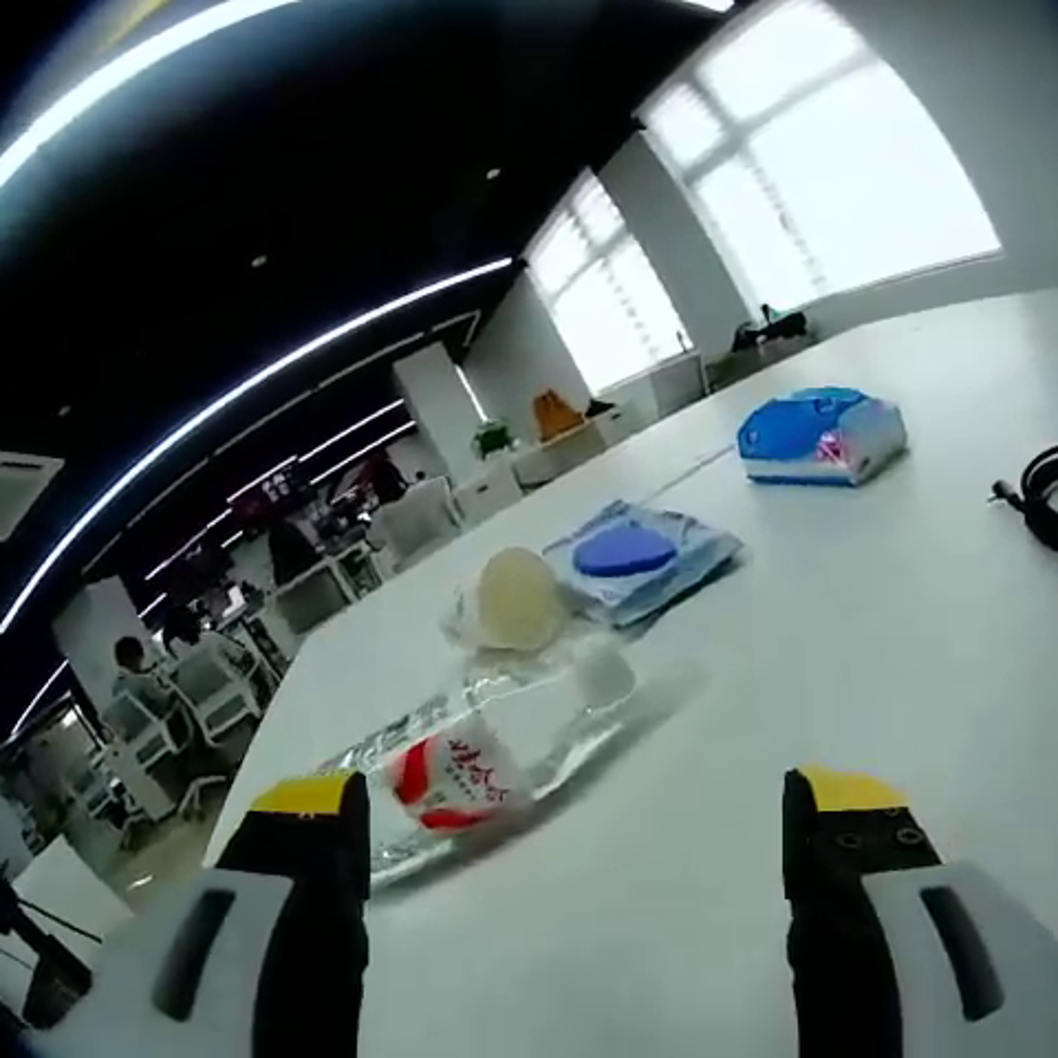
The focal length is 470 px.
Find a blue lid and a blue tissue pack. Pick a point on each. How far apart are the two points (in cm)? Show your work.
Blue lid: pixel (627, 549), depth ≈ 38.9 cm
Blue tissue pack: pixel (827, 435), depth ≈ 33.1 cm
Gap across the image ≈ 18.6 cm
Depth gap = 38.9 - 33.1 = 5.8 cm
Straight-line distance = sqrt(gap across the image^2 + depth gap^2) = sqrt(18.6^2 + 5.8^2) = 19.5 cm
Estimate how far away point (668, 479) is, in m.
0.62
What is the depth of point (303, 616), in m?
2.25
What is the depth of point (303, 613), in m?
2.25
